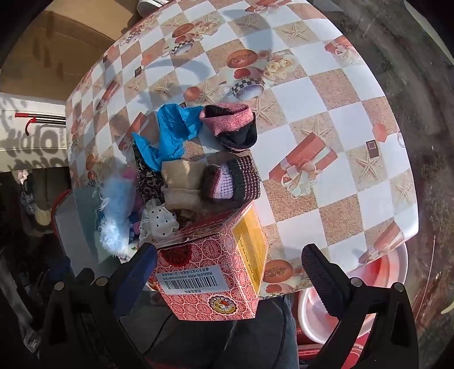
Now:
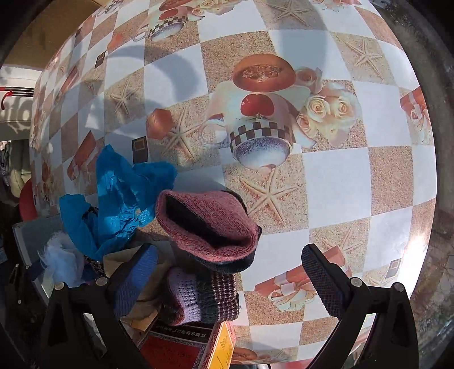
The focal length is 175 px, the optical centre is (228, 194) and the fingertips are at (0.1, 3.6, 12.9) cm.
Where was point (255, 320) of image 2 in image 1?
[279, 213]
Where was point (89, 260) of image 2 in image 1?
[142, 187]
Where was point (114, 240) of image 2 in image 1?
[169, 157]
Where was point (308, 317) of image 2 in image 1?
[320, 203]
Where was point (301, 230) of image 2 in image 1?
[284, 125]
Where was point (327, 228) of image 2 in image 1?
[300, 121]
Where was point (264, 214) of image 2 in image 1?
[259, 120]
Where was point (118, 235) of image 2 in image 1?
[171, 156]
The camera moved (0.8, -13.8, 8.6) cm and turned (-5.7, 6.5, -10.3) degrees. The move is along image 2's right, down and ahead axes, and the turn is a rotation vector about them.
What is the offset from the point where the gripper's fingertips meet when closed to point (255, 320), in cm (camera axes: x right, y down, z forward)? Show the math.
Match in image 1: (279, 213)
Lens distortion: too large to triangulate
Estimated depth ≈ 16.9 cm
Right of the camera ≈ 3.2 cm
Down from the camera ≈ 15.2 cm
From the fingertips = (right, down, depth) − fingertips = (3.2, 15.2, 16.9) − (0.1, 3.6, 12.9) = (3.1, 11.6, 4.0) cm
Between the fingers? no
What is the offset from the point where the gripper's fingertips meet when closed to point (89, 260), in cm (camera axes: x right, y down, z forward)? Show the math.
Match in image 1: (142, 187)
Lens distortion: too large to triangulate
Estimated depth ≈ 14.0 cm
Right of the camera ≈ -15.7 cm
Down from the camera ≈ 7.5 cm
From the fingertips = (right, down, depth) − fingertips = (-15.7, 7.5, 14.0) − (0.1, 3.6, 12.9) = (-15.8, 3.9, 1.1) cm
Between the fingers? no
